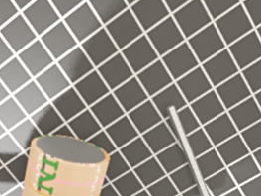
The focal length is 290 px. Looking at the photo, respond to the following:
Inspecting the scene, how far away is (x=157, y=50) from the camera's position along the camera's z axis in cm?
13.5

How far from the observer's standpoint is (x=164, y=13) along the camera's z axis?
0.436 ft

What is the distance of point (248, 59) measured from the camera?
0.469 feet

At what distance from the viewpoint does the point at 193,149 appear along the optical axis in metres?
0.15

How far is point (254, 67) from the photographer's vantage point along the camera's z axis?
14.4cm

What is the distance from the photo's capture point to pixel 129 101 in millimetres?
137

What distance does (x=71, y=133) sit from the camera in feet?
0.44
